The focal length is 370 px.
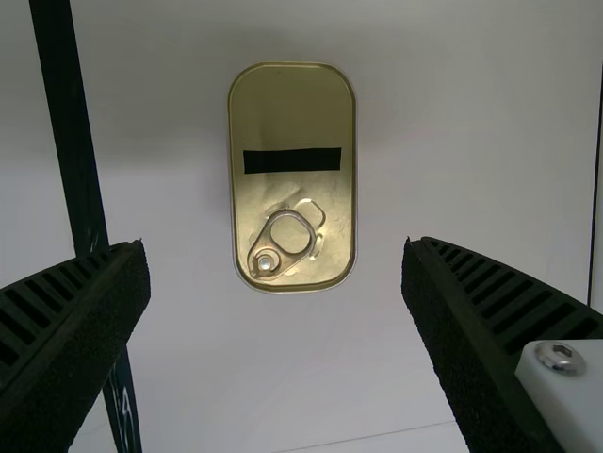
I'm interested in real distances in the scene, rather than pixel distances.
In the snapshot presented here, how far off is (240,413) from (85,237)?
140 mm

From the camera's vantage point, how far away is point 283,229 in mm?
169

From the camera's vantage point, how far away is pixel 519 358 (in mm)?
66

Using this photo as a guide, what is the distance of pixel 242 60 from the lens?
198mm

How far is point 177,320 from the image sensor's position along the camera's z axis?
0.215m

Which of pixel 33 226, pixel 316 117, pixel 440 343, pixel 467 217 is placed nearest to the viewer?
pixel 440 343

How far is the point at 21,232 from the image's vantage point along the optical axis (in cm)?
19.6

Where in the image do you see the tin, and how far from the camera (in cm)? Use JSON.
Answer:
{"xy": [291, 124], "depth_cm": 16.2}

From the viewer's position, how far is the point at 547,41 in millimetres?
219

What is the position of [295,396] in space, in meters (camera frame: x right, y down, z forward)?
(-0.004, 0.107, 0.232)

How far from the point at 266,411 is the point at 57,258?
0.152 meters

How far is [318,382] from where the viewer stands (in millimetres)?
233

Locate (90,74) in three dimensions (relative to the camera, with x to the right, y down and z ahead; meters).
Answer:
(-0.109, -0.078, 0.189)

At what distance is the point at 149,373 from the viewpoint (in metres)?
0.217

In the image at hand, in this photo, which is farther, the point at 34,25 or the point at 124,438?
the point at 124,438

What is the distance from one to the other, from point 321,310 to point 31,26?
0.702ft

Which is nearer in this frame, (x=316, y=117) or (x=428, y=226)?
(x=316, y=117)

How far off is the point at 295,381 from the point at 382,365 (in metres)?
0.056
